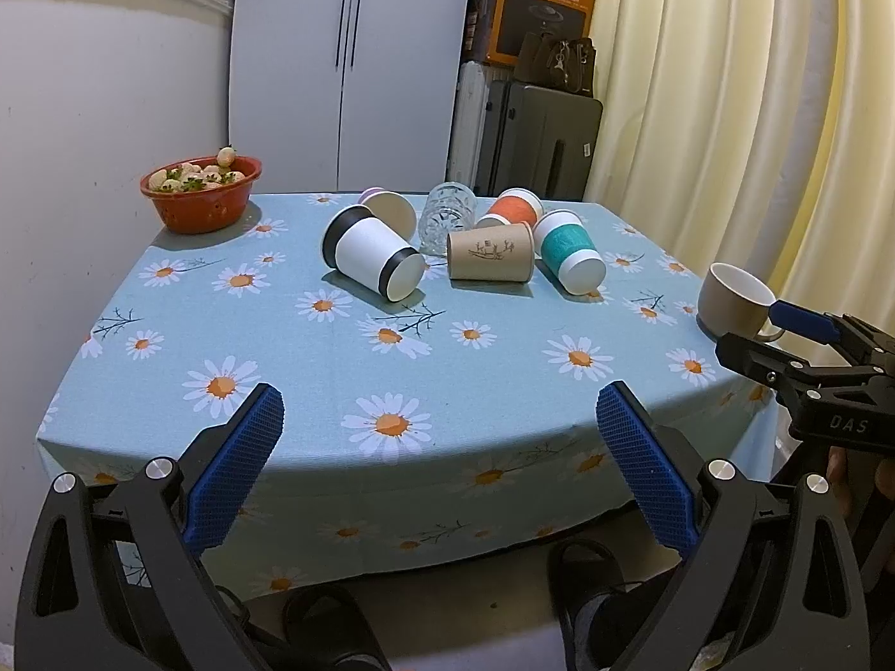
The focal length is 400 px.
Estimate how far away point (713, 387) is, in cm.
32.2
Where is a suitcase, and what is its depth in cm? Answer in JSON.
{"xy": [538, 140], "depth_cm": 131.7}
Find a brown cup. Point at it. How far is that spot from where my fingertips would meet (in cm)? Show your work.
Where the fingertips would meet: at (441, 381), depth ~ 13.1 cm
Brown cup: at (499, 255), depth ~ 41.3 cm
Forward = object depth - fingertip depth = 41.3 - 13.1 = 28.2 cm
Right of the fingertips ~ 6.0 cm
Down from the fingertips ~ -5.9 cm
Distance = sqrt(forward**2 + right**2 + down**2) = sqrt(28.2**2 + 6.0**2 + (-5.9)**2) = 29.4 cm
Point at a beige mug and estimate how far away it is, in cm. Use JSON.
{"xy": [733, 301], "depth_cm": 35.6}
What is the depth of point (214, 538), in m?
0.063
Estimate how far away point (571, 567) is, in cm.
47.1
